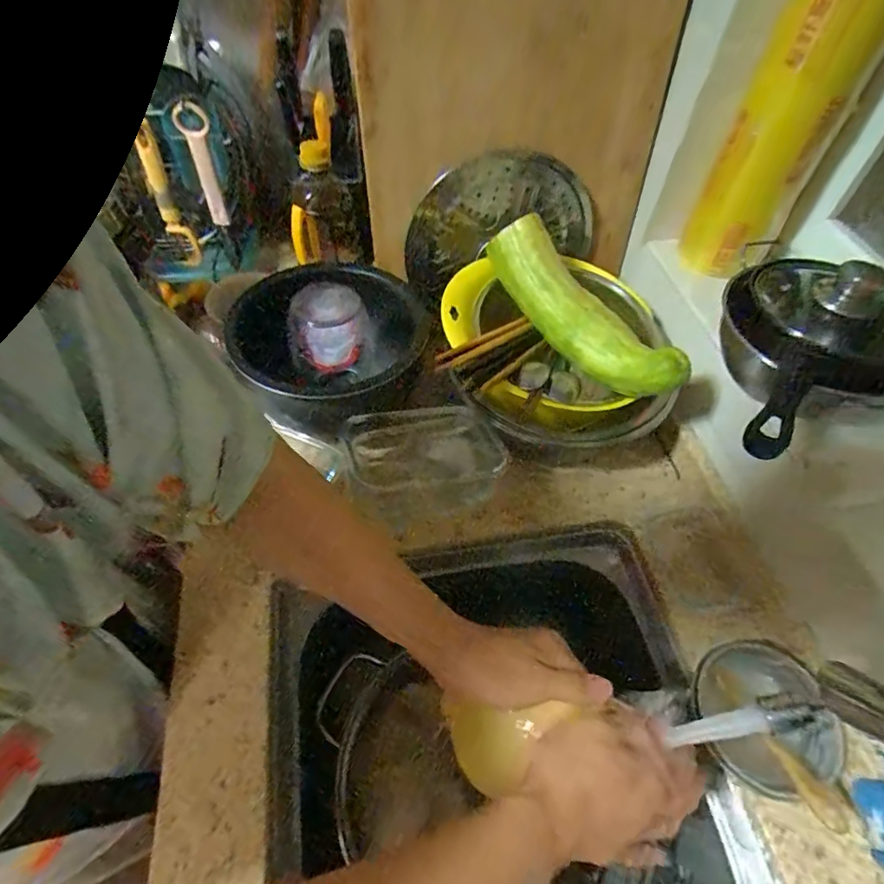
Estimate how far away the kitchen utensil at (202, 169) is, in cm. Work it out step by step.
Edge pixels: (181, 100), (230, 224)
True size ~ 16.9 cm
Size in the image = sqrt((230 - 181)**2 + (224 - 100)**2) = 133 px
Focal length ~ 520 px
Distance from the camera = focal length * true size / size in the image = 520 * 16.9 / 133 = 66.1 cm
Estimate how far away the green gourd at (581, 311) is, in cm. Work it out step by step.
Edge pixels: (495, 234), (664, 393)
True size ~ 25.0 cm
Size in the image = sqrt((664 - 495)**2 + (393 - 234)**2) = 232 px
Distance from the camera = focal length * true size / size in the image = 520 * 25.0 / 232 = 56.0 cm
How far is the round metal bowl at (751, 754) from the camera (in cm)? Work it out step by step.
Edge pixels: (706, 652), (794, 799)
True size ~ 15.1 cm
Size in the image = sqrt((794 - 706)**2 + (799 - 652)**2) = 171 px
Distance from the camera = focal length * true size / size in the image = 520 * 15.1 / 171 = 45.9 cm
